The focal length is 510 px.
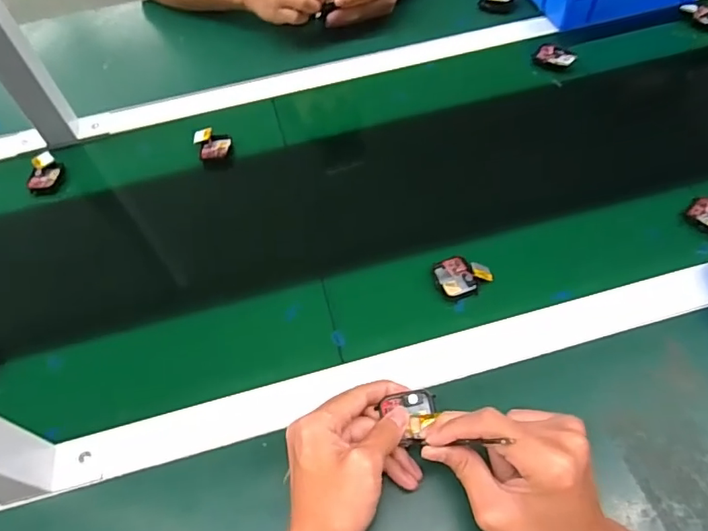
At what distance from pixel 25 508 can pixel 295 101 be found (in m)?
0.953

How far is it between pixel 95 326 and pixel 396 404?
0.561 m

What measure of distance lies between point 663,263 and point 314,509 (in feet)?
1.343

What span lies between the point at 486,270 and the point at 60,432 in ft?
1.356

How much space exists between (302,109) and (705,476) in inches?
39.75

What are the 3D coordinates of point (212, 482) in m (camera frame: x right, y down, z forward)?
(-0.114, 0.175, 0.416)

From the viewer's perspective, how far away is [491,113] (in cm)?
106.4

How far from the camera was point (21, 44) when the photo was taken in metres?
0.572

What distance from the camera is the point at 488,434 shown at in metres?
0.318

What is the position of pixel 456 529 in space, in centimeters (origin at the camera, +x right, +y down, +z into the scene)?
(7.6, 19.6, 38.1)

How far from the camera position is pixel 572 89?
1004 mm

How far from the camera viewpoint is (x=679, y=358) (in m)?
0.437

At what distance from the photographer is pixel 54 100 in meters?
0.624

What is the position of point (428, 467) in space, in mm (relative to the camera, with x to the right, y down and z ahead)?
(58, 158, 402)

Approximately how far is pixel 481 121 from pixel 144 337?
2.791ft

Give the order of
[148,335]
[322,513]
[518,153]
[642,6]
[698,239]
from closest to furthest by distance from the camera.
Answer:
[322,513] → [148,335] → [698,239] → [642,6] → [518,153]

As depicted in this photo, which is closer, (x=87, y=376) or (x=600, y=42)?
(x=87, y=376)

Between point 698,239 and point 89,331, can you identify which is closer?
point 698,239

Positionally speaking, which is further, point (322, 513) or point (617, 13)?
point (617, 13)

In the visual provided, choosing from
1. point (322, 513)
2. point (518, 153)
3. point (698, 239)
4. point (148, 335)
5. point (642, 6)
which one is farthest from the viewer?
point (518, 153)

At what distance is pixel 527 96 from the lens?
1.021m

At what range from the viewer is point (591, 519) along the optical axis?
0.307m

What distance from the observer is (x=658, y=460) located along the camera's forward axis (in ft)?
1.326
